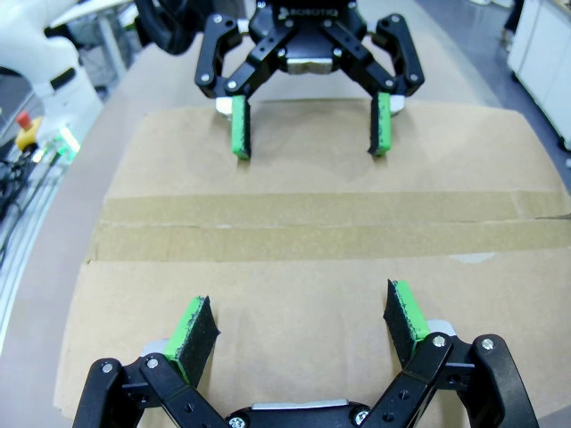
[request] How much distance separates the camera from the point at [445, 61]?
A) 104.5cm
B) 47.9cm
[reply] B) 47.9cm
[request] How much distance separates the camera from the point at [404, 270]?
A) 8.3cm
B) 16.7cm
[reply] B) 16.7cm
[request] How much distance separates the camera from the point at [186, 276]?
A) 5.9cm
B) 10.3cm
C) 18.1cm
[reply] C) 18.1cm
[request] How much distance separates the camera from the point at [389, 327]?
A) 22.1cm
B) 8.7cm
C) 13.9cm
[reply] C) 13.9cm
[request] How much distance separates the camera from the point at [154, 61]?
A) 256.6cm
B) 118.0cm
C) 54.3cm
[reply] C) 54.3cm
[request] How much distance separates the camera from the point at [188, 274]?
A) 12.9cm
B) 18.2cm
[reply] B) 18.2cm
